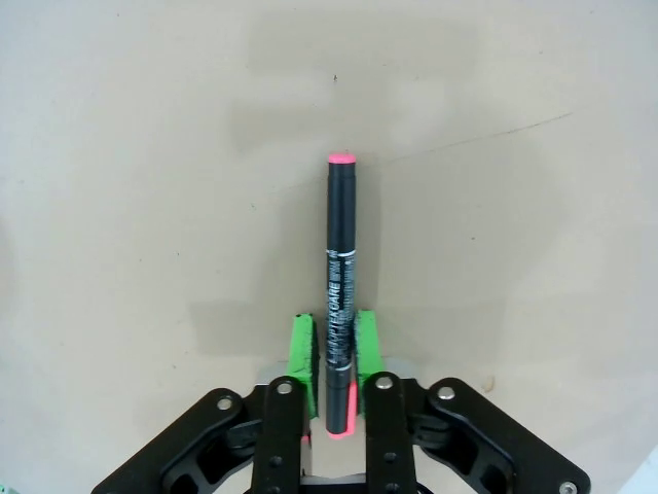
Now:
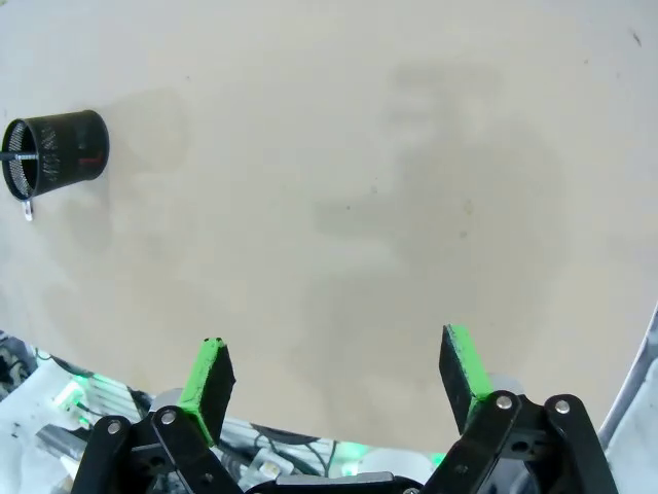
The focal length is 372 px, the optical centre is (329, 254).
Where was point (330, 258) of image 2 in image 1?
hidden
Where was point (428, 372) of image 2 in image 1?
out of view
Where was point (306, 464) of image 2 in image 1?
out of view
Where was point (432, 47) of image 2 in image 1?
[471, 102]
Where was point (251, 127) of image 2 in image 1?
[94, 266]
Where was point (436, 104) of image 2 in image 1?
[466, 228]
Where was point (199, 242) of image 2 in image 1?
[72, 413]
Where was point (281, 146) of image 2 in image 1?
[152, 305]
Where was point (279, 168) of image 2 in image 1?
[157, 339]
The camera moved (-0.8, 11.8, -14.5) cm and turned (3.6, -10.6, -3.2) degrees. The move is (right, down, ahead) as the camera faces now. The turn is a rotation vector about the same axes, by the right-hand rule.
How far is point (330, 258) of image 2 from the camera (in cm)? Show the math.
Same point in image 1: hidden, so can't triangulate
Depth by eye ≈ 32.7 cm
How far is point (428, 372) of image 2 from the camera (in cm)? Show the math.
Same point in image 1: out of view, so can't triangulate
Depth by eye ≈ 34.8 cm
